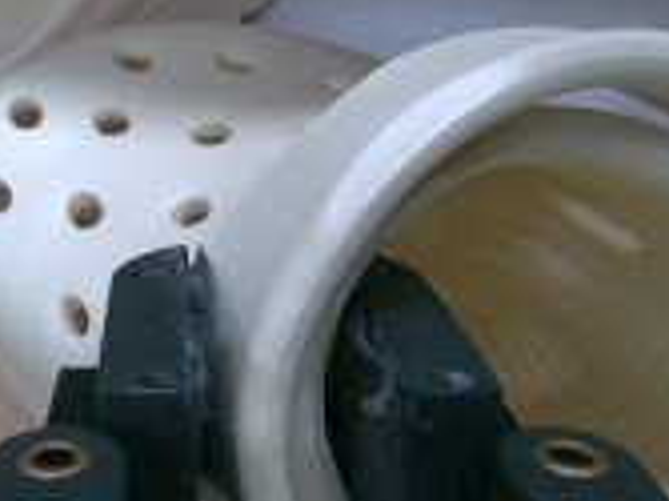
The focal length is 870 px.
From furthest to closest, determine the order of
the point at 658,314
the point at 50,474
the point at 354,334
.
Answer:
the point at 658,314
the point at 354,334
the point at 50,474

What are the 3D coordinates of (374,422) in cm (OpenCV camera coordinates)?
(0.3, 1.6, 8.1)

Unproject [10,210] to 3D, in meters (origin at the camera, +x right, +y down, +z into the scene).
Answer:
(-0.059, -0.007, 0.151)

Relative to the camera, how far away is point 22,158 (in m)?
0.156

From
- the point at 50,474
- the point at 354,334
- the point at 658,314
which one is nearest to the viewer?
the point at 50,474

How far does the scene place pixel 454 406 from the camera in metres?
0.075

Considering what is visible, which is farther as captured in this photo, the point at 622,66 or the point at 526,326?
the point at 526,326

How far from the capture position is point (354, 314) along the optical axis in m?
0.090

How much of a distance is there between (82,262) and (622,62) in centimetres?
8.3

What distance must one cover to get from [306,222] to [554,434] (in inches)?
1.18

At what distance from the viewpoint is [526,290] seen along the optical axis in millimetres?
141

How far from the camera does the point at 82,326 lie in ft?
0.436

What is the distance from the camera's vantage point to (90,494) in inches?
2.49

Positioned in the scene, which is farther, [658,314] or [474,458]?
[658,314]

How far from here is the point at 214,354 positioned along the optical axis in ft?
0.297

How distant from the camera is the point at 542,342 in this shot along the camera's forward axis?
148 millimetres

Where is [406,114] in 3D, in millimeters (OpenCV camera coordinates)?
(7, -13, 88)

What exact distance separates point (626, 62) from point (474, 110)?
1.6 centimetres

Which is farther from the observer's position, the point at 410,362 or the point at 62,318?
the point at 62,318

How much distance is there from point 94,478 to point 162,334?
0.066 ft

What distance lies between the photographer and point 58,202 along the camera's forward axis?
0.479 feet

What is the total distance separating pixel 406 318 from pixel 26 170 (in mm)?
95
